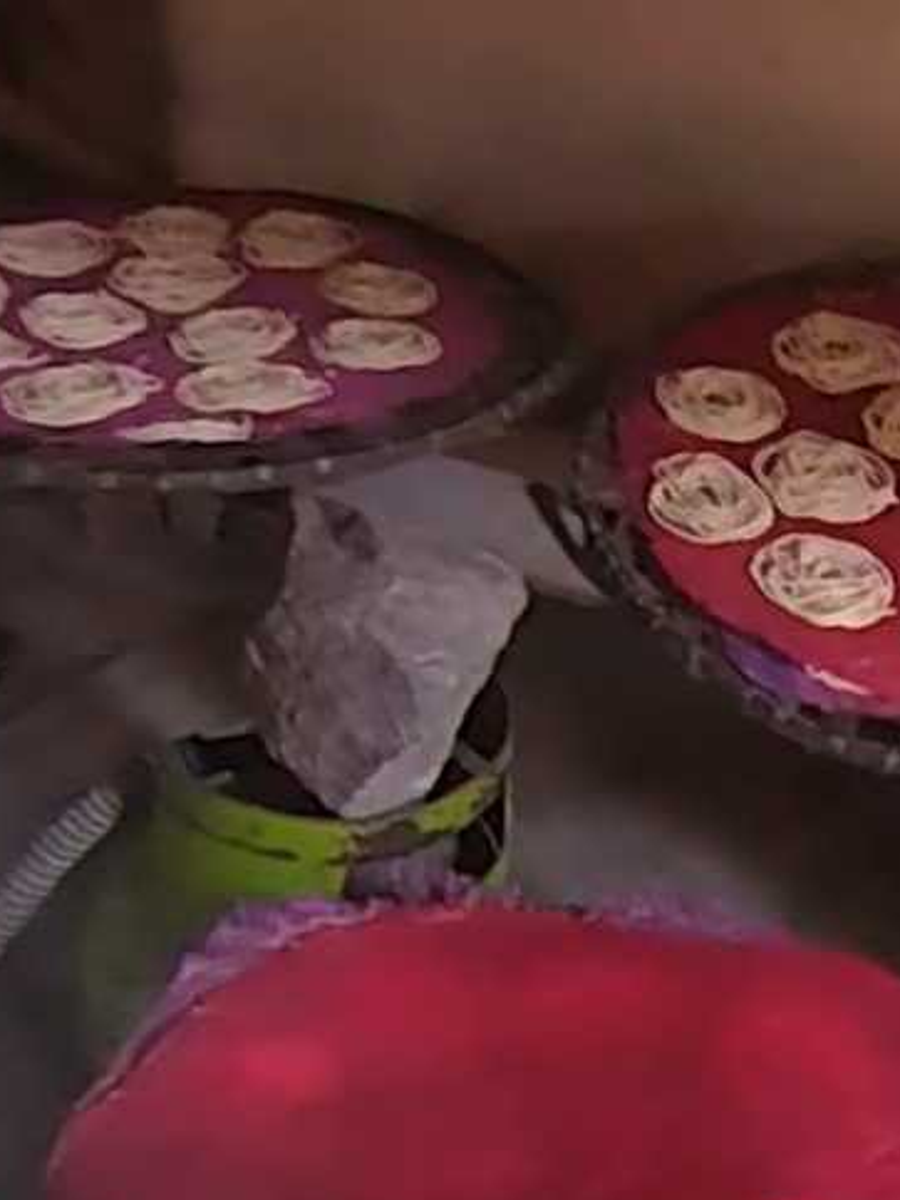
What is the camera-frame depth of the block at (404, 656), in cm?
78.3
